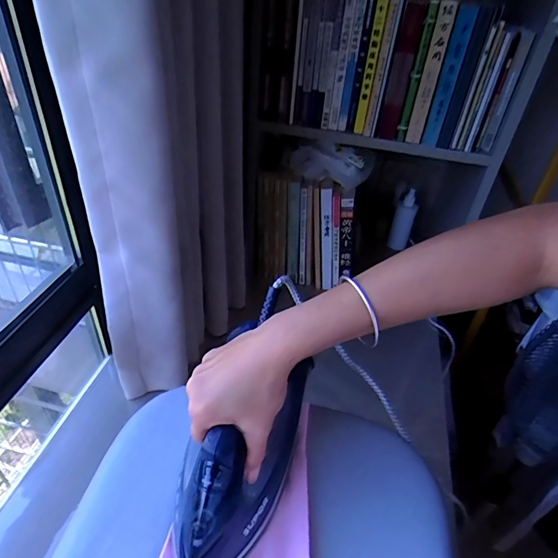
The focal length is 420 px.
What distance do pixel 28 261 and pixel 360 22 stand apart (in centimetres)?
150.6

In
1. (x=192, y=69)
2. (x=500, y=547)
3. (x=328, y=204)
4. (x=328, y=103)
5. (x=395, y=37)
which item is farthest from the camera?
(x=500, y=547)

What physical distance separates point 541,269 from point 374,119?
1.548ft

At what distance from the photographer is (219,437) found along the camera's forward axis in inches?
13.41

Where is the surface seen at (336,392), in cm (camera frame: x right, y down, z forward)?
(9.8, 19.5, 71.7)

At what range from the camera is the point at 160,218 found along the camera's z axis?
517 millimetres

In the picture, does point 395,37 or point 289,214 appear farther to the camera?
point 289,214

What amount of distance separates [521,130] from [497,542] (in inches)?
36.33

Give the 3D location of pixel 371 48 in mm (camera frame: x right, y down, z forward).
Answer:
(140, -352, 640)

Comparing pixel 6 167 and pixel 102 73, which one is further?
pixel 6 167

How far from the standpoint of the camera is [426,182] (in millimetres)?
984

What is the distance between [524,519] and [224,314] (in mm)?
823

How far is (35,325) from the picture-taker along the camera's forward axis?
621 mm

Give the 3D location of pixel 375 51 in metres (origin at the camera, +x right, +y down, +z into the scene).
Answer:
(0.146, -0.346, 0.636)

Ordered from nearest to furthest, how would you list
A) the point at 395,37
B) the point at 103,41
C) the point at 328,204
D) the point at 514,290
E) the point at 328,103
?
the point at 514,290
the point at 103,41
the point at 395,37
the point at 328,103
the point at 328,204

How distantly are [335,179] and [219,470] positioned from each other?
0.621 m

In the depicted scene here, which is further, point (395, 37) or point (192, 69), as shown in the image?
point (395, 37)

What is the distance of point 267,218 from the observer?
34.00 inches

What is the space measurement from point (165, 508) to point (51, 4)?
0.464 m

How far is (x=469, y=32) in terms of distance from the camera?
571mm

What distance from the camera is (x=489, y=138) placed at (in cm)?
67.4

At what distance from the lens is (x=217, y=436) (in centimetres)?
34.1

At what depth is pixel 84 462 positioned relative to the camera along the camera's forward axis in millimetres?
644
